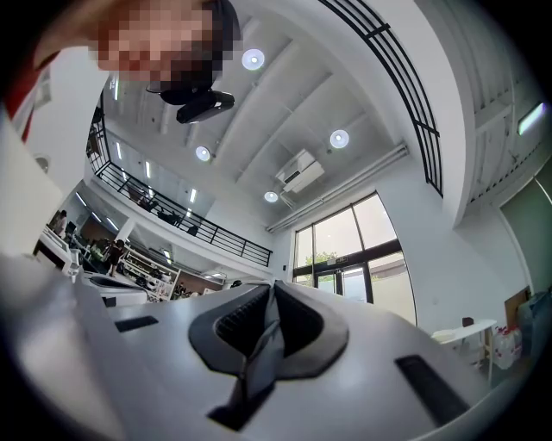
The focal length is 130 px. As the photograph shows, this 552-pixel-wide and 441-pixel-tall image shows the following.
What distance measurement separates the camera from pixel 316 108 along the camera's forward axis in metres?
3.28

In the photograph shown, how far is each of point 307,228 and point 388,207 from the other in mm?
3158

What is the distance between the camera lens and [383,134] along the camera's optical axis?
3.00m

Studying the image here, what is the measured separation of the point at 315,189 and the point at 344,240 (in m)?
2.60

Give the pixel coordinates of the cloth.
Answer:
(259, 352)

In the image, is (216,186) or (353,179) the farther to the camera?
(216,186)

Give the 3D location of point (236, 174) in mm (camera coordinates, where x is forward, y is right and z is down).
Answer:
(5986, -1889, -2162)

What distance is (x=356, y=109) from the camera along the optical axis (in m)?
2.94

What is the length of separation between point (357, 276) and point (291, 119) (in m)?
5.18

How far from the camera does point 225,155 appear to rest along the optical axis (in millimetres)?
5247

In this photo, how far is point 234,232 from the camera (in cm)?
544.1

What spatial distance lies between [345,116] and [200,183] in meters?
6.41

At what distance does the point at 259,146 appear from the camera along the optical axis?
4762mm

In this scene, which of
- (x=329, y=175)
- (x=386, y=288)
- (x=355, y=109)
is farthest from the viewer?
(x=329, y=175)

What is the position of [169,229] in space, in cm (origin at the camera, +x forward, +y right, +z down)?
(349.4, -341.4, 34.6)

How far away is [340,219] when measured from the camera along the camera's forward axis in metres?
4.26

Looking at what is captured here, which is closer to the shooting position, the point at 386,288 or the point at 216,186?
the point at 386,288

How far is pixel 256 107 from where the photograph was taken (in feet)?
11.75
